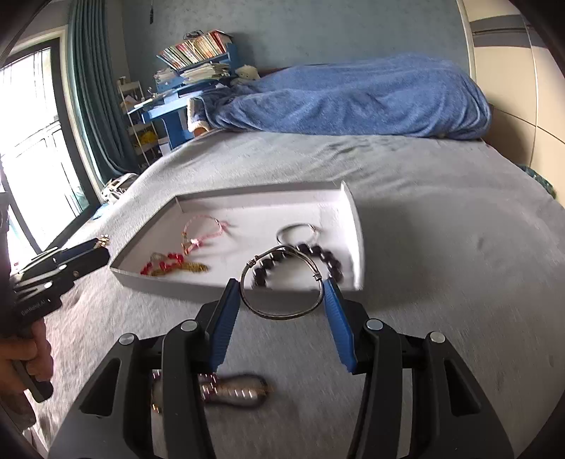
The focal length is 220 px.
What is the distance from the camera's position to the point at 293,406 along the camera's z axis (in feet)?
0.383

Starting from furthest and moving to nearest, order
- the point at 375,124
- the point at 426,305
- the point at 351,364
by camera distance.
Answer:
the point at 375,124 > the point at 426,305 > the point at 351,364

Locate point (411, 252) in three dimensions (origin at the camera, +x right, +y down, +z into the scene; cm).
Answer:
(15.0, 2.4, 21.6)

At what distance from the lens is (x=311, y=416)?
10.8 centimetres

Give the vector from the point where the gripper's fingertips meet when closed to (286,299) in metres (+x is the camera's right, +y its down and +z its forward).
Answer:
(0.004, 0.018, 0.039)

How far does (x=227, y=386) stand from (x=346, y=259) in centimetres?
16.8

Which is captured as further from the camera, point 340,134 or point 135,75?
point 135,75

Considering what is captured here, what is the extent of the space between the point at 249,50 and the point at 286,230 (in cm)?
173.6

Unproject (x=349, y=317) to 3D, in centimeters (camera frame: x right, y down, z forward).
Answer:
(2.8, 3.4, 7.9)

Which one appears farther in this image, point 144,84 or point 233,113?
point 144,84

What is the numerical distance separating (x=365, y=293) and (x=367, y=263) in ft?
0.133

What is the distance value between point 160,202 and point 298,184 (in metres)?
0.324

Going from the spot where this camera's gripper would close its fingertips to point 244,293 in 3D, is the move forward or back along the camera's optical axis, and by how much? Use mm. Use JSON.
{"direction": "forward", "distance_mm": 40}

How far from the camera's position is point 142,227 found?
0.282 metres

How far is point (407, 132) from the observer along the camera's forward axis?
65.0 centimetres

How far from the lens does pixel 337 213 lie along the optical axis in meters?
0.291

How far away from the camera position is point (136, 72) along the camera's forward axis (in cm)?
138.6

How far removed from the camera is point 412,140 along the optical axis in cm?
59.1

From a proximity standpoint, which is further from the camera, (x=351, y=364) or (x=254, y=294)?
(x=254, y=294)

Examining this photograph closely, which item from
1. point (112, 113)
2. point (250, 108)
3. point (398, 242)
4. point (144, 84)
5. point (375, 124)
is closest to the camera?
point (398, 242)

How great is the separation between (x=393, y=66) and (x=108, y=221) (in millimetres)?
1262

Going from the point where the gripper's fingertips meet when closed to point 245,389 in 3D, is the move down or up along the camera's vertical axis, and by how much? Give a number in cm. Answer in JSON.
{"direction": "down", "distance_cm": 8.0}

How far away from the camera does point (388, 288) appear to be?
186mm

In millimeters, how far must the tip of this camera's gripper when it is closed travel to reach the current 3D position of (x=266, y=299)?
49

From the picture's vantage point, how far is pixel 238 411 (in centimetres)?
11.6

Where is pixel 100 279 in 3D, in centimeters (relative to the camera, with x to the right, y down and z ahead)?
(-28.6, 7.7, 25.3)

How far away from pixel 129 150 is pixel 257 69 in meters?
1.381
